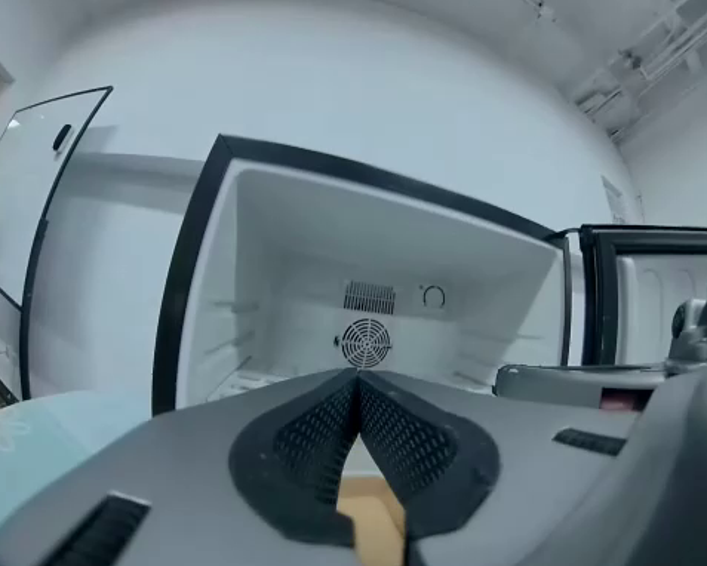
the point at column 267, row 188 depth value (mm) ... 167
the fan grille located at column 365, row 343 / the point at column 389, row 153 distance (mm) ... 625
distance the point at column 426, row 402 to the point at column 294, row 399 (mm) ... 49
